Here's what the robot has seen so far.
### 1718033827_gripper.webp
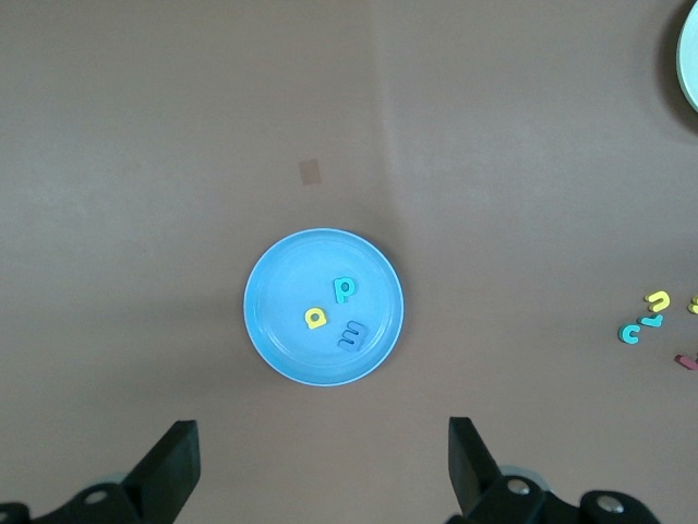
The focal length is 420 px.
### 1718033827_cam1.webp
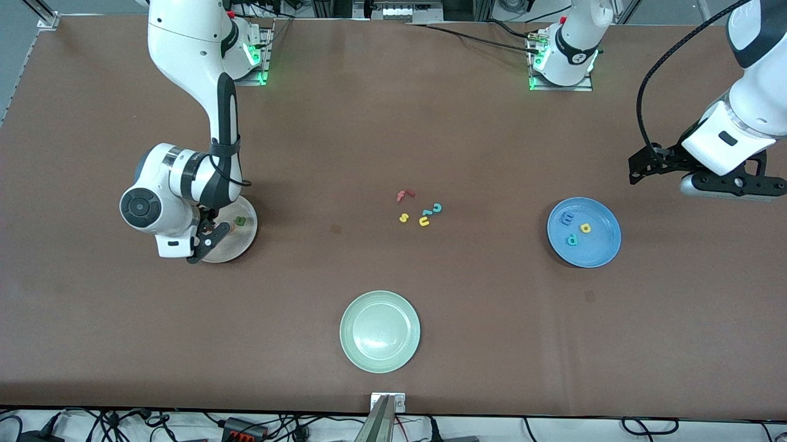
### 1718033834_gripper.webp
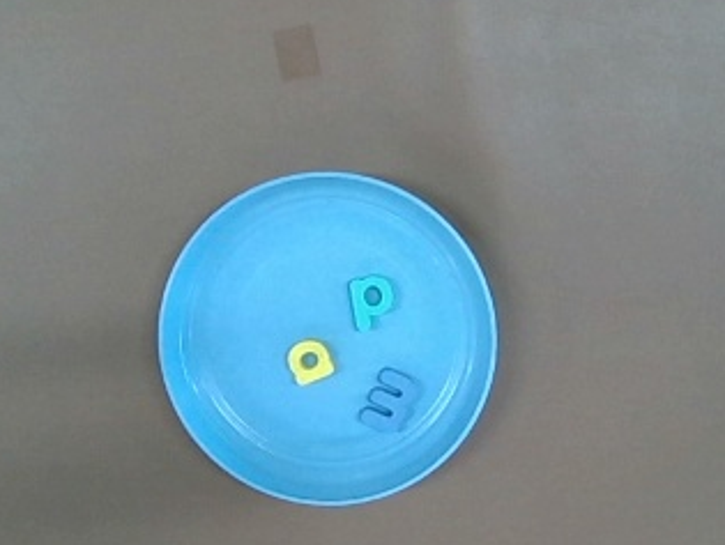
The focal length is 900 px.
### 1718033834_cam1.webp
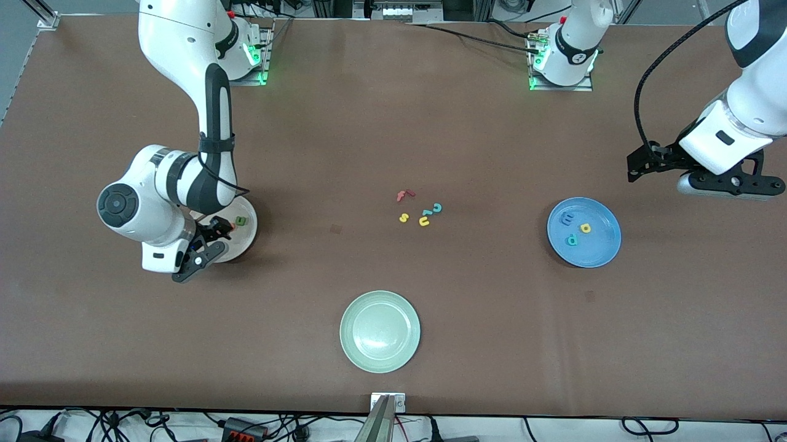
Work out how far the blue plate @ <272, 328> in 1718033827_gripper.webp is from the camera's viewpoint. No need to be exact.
54 centimetres
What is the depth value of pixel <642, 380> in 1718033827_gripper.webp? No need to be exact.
55 centimetres
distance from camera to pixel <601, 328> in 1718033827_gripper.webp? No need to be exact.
54 centimetres
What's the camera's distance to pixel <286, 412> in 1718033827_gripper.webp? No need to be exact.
56 centimetres
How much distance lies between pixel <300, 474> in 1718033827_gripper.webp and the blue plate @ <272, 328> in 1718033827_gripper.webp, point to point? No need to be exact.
21 centimetres
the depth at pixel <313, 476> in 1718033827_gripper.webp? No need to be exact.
57 centimetres
